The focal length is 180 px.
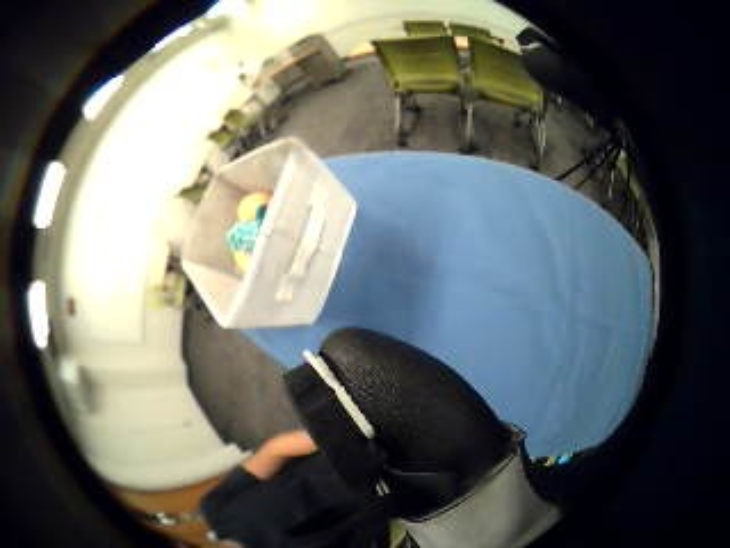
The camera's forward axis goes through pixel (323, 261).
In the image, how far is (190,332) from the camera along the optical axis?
2169 mm

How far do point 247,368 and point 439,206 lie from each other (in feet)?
5.96

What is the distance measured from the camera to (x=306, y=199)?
0.660 ft

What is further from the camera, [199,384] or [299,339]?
[199,384]

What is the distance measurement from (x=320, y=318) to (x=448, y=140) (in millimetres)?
1469

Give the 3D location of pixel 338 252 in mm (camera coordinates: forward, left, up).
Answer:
(291, -23, 17)

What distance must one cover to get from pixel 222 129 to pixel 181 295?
2473 mm

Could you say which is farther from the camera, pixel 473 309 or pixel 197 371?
pixel 197 371

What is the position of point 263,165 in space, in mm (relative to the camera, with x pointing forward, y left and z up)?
(261, 101, 161)

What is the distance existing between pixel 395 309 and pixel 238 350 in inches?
69.82

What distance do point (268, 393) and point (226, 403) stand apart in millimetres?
807

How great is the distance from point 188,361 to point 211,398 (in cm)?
86.7

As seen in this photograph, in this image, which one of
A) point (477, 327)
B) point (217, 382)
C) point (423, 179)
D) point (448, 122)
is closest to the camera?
point (477, 327)

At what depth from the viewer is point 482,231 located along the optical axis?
18.9cm

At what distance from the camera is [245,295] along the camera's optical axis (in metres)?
0.17

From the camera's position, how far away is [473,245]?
19.4cm

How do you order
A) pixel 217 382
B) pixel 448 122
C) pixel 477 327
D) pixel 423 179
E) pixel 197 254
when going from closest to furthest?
pixel 477 327 → pixel 423 179 → pixel 197 254 → pixel 448 122 → pixel 217 382

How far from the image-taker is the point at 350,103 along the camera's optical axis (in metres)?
1.57

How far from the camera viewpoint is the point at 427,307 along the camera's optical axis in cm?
21.2

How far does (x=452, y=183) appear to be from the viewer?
0.729 ft

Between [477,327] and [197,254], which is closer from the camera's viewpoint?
[477,327]

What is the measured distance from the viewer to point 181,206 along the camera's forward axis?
2.08 metres

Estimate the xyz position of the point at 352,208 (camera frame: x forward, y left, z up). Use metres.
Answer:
(0.290, -0.047, 0.091)
